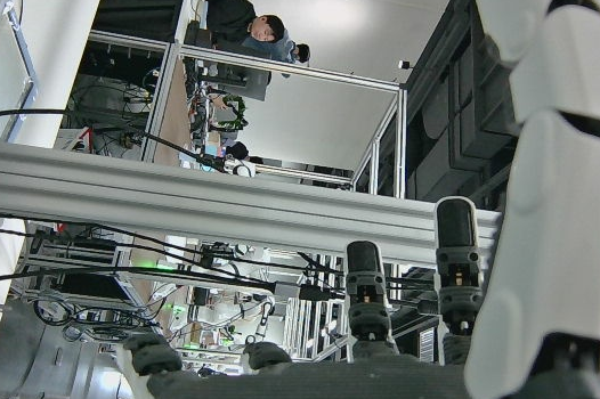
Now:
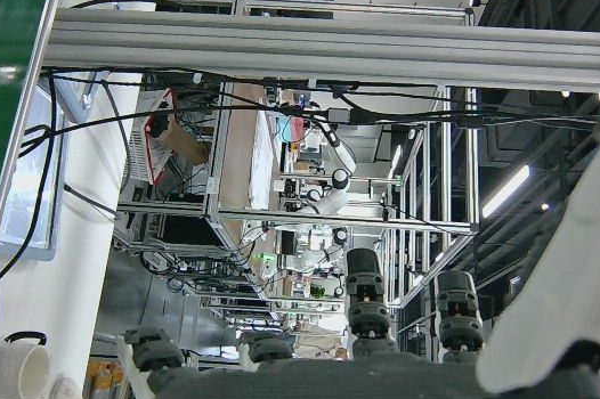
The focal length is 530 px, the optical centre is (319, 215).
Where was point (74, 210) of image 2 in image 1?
out of view
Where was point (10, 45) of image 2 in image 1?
out of view
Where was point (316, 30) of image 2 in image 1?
[272, 194]
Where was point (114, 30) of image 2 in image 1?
[23, 171]
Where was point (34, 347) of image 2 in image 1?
out of view
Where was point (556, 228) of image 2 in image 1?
on the gripper
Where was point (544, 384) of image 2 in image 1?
on the gripper
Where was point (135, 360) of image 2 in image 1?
on the gripper
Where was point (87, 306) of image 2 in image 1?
out of view
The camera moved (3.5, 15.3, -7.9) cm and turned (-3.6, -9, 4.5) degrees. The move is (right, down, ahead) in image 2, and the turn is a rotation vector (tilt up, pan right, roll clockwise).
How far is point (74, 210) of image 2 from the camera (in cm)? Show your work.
In image 1: out of view, so can't triangulate
Depth by eye ≈ 105.3 cm
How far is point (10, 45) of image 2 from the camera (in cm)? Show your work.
In image 1: out of view, so can't triangulate
Depth by eye ≈ 38.8 cm
